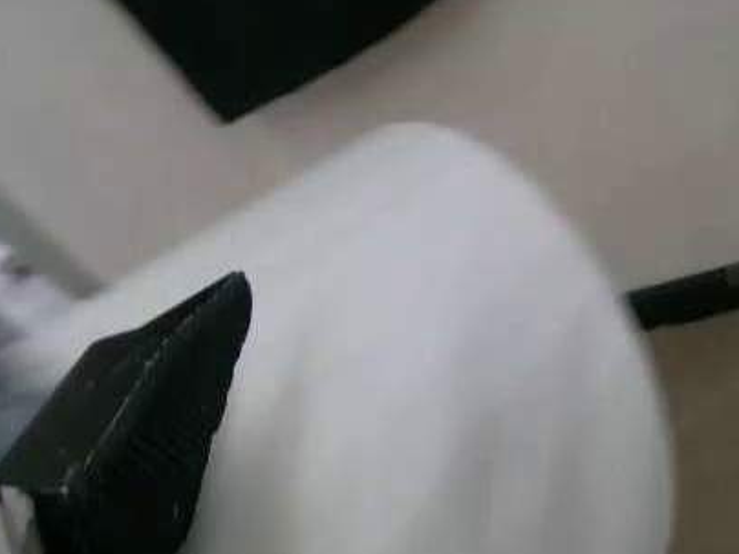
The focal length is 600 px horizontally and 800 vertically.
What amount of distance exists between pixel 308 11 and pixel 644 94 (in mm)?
288

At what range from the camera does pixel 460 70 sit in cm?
52.3

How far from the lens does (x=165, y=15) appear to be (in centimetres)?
50.8

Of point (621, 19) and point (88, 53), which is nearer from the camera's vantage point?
point (621, 19)

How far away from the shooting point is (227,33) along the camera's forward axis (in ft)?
1.663

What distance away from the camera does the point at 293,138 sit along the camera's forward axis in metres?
0.623

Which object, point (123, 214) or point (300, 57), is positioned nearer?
point (300, 57)

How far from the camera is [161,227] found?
2.521ft

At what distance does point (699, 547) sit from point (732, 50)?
1.138 feet

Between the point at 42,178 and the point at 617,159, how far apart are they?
66.2cm

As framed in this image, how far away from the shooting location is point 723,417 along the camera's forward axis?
573 mm

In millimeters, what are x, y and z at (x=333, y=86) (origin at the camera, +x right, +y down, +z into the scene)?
(-33, -135, 570)

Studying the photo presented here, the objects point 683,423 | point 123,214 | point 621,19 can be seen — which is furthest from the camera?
point 123,214

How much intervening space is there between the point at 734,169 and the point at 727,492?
237 mm

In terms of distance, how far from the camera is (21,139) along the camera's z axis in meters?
0.725

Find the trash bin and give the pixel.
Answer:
[412, 441]

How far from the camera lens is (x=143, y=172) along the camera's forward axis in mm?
712

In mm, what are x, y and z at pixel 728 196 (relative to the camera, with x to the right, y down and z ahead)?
(343, -58, 531)
